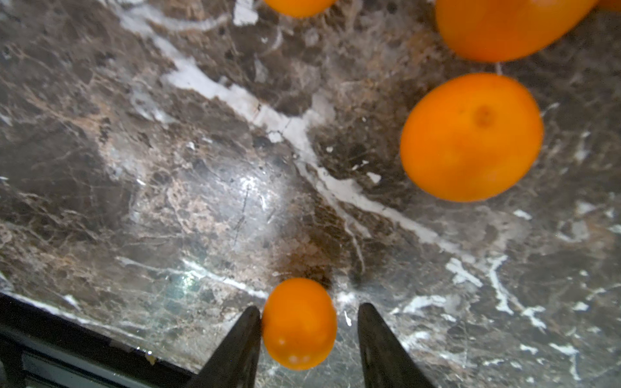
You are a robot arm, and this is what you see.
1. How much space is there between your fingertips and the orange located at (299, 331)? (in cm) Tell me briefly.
Estimated at 1.3cm.
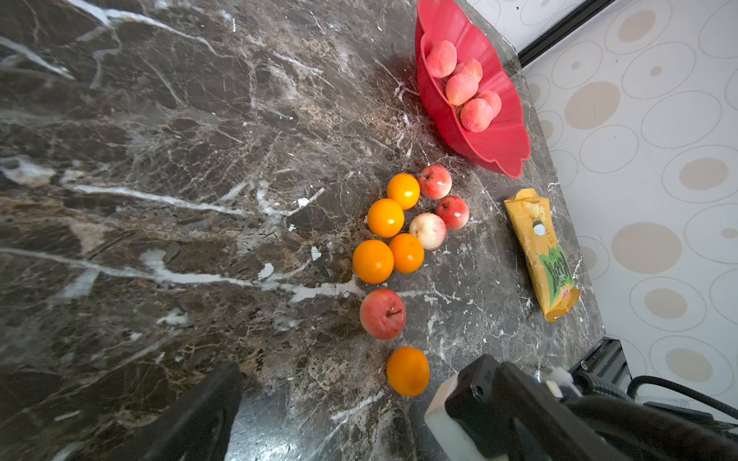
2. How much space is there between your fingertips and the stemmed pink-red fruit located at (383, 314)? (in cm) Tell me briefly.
Estimated at 9.3cm.
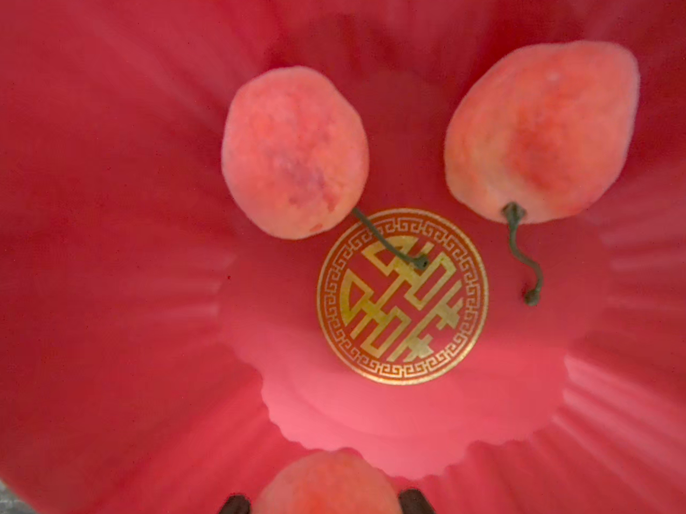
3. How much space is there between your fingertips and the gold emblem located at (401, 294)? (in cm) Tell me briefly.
Estimated at 7.0cm.
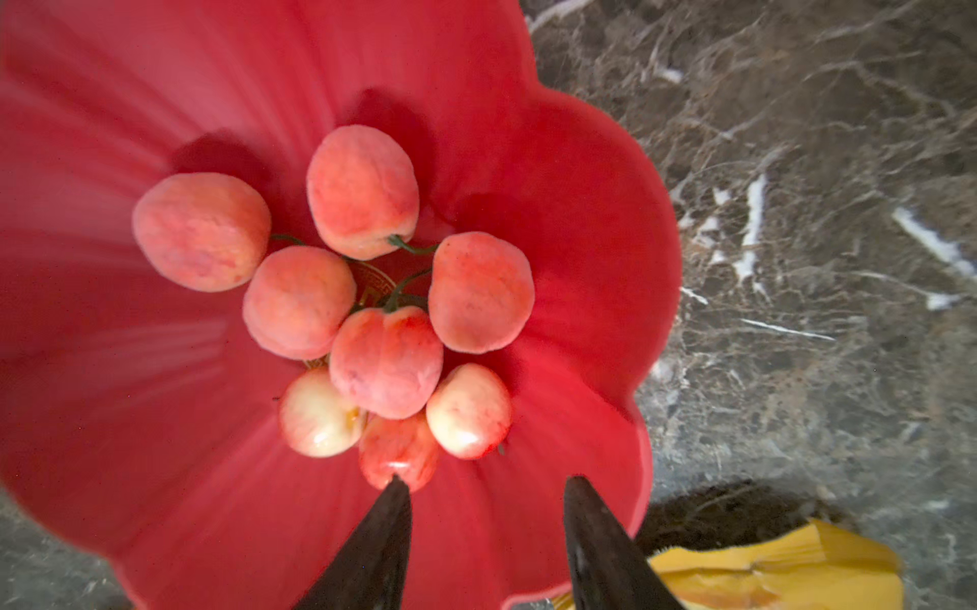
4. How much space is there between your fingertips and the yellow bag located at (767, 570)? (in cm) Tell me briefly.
Estimated at 15.0cm.
